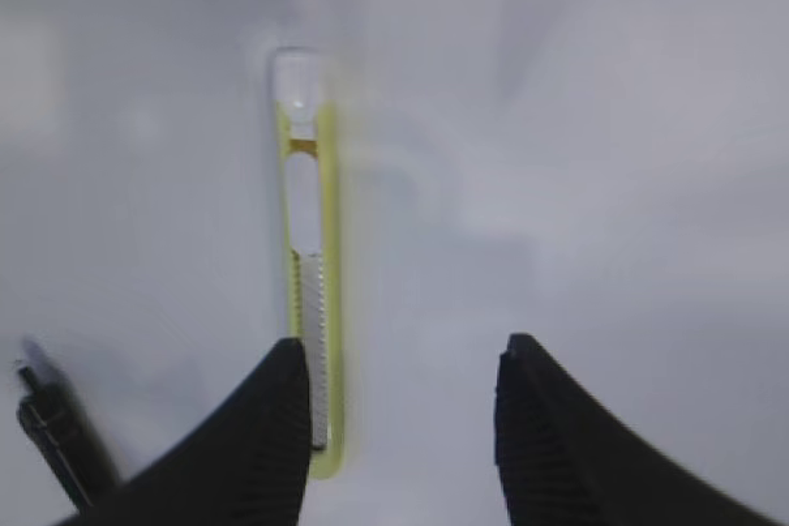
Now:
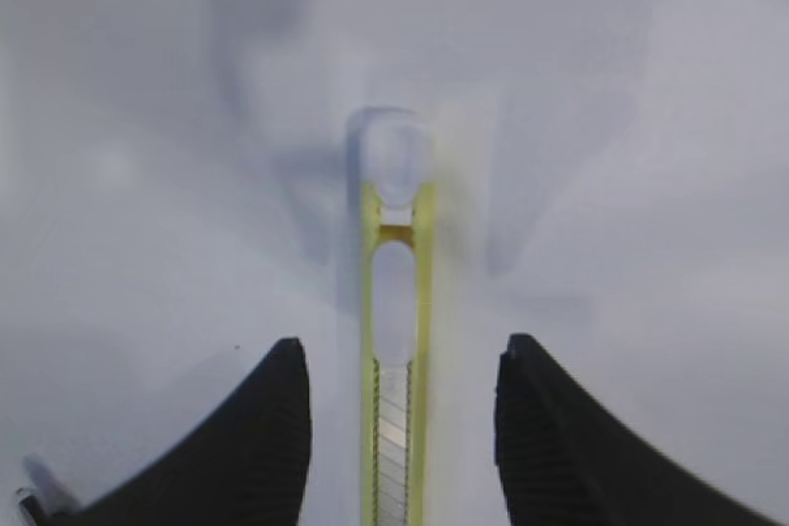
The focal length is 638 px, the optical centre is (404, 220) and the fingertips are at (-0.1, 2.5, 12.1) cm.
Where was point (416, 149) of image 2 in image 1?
[314, 78]
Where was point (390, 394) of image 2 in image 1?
[309, 280]
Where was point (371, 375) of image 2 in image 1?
[290, 264]
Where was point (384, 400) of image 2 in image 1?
[304, 285]
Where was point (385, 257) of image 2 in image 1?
[295, 165]
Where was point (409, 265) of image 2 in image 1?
[314, 171]
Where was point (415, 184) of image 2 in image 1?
[315, 106]
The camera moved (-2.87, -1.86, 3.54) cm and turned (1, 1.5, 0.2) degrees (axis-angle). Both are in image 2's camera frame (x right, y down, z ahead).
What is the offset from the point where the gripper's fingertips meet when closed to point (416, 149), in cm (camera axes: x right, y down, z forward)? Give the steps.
Match in image 1: (314, 78)
Lens distortion: small
With the camera's turn undone = (314, 78) rotated by (-1, -1.5, -0.2) degrees = (297, 89)
Disparity in x = 297 - 416 = -119 px
Pixels from centre = 297 - 404 = -107 px
Depth = (focal length * move right - pixels from centre * move ahead) / disparity = (638 * (-2.87) - (-107) * 3.54) / (-119) = (-1831.06 - (-378.78)) / (-119) = -1452.28 / (-119) = 12.2 cm
Right of the camera = (x - centre x) * depth / focal length = (416 - 404) * 12.2 / 638 = 0.2 cm
Down from the camera = (y - centre y) * depth / focal length = (149 - 220) * 12.2 / 638 = -1.4 cm
From the fingertips = (right, down, depth) - fingertips = (0.2, -1.4, 12.2) - (-0.1, 2.5, 12.1) = (0.3, -3.9, 0.1) cm
Would closing now pinch that exact spot? no
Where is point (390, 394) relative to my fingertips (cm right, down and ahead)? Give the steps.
Match in image 1: (309, 280)
Lens distortion: small
With the camera's turn undone = (309, 280) rotated by (-1, -1.5, -0.2) degrees = (292, 292)
Disparity in y = 292 - 394 = -102 px
Pixels from centre = 292 - 220 = 72 px
Depth = (focal length * move down - pixels from centre * move ahead) / disparity = (638 * (-1.86) - 72 * 3.54) / (-102) = (-1186.68 - 254.88) / (-102) = -1441.56 / (-102) = 14.1 cm
Right of the camera = (x - centre x) * depth / focal length = (390 - 404) * 14.1 / 638 = -0.3 cm
Down from the camera = (y - centre y) * depth / focal length = (394 - 220) * 14.1 / 638 = 3.8 cm
From the fingertips = (right, down, depth) - fingertips = (-0.3, 3.8, 14.1) - (-0.1, 2.5, 12.1) = (-0.2, 1.3, 2.0) cm
Would closing now pinch that exact spot? no
